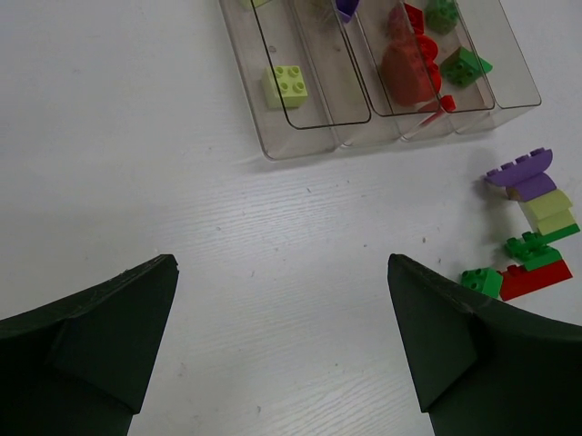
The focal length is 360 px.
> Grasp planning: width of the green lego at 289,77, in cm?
Probably around 3.6 cm.
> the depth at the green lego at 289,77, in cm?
The green lego at 289,77 sits about 32.1 cm away.
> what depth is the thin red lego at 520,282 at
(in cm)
34.5 cm or so.
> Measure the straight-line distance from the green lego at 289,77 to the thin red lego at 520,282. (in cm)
About 29.5 cm.
